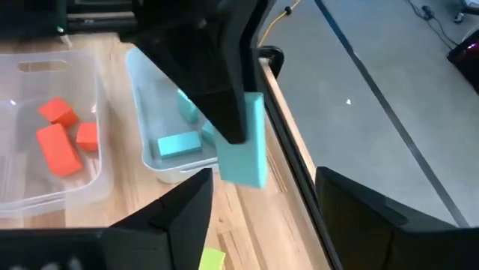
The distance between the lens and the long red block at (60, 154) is 308 mm.
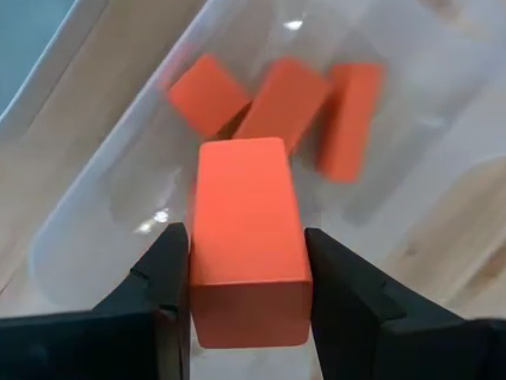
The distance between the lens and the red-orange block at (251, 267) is 90 mm.
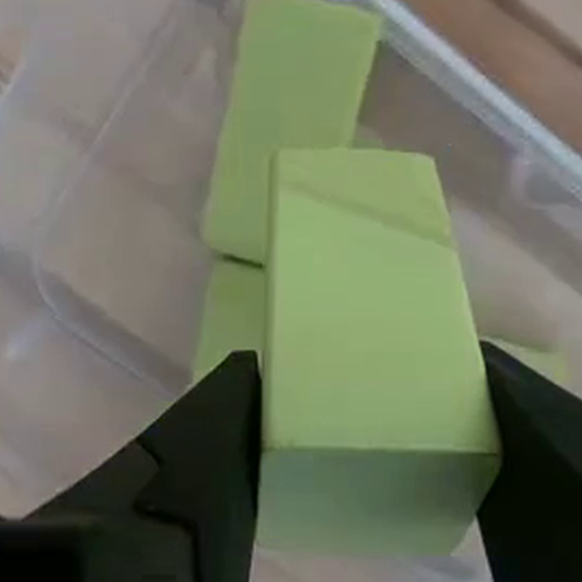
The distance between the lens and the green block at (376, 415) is 86 mm.
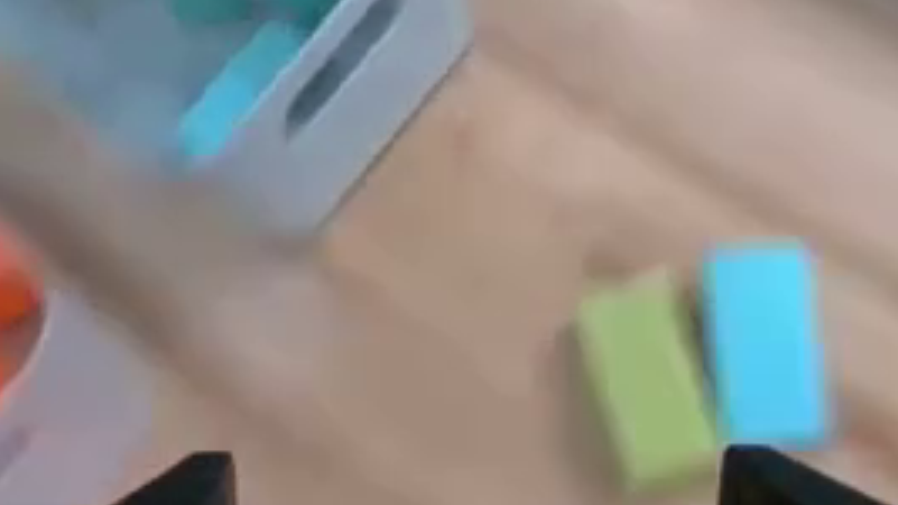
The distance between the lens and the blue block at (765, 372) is 319 mm.
